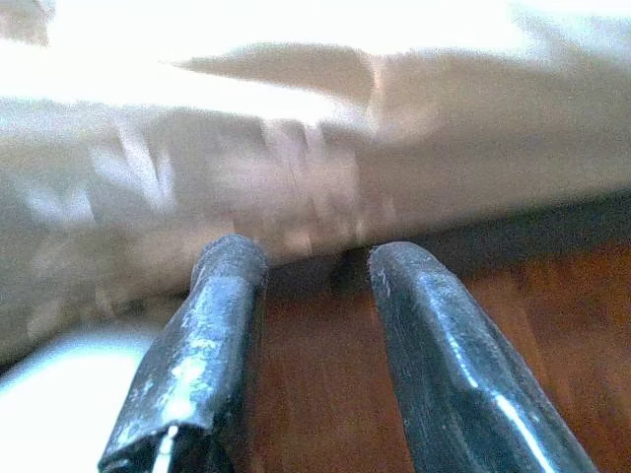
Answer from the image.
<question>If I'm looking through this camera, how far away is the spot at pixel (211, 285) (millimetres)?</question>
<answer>68 mm.</answer>
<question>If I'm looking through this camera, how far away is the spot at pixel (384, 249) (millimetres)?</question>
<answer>91 mm.</answer>
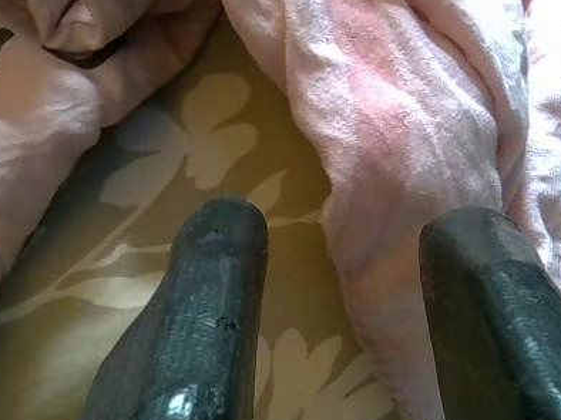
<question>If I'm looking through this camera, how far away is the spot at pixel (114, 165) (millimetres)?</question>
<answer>158 mm.</answer>
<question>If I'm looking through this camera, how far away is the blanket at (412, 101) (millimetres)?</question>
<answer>95 mm.</answer>
